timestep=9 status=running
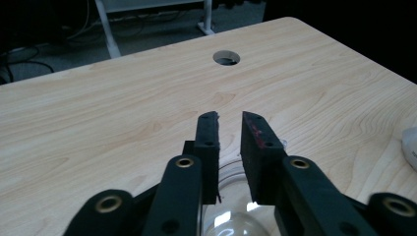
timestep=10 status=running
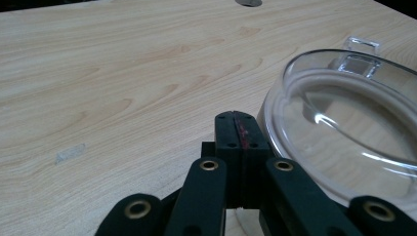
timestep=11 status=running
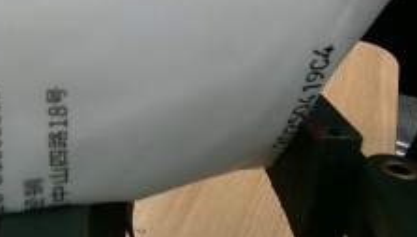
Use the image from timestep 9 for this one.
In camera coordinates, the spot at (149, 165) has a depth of 24 cm.
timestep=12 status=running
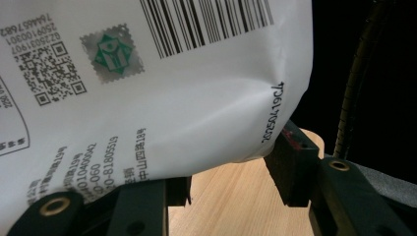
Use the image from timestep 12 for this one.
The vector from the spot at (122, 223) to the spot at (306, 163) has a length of 6 cm.
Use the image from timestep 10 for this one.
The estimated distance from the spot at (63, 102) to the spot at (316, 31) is 35 cm.
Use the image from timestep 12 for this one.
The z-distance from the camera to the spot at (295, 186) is 7 cm.
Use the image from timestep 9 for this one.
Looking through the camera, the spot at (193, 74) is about 35 cm away.
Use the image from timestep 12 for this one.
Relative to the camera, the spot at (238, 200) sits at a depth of 23 cm.
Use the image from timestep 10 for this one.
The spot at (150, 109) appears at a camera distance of 22 cm.
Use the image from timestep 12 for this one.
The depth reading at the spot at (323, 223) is 7 cm.
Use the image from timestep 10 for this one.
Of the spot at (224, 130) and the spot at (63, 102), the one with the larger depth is the spot at (63, 102).
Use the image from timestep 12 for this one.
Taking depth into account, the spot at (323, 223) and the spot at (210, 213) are 16 cm apart.
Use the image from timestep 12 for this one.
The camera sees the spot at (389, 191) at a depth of 104 cm.
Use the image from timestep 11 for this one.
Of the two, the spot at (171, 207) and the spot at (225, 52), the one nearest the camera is the spot at (225, 52).
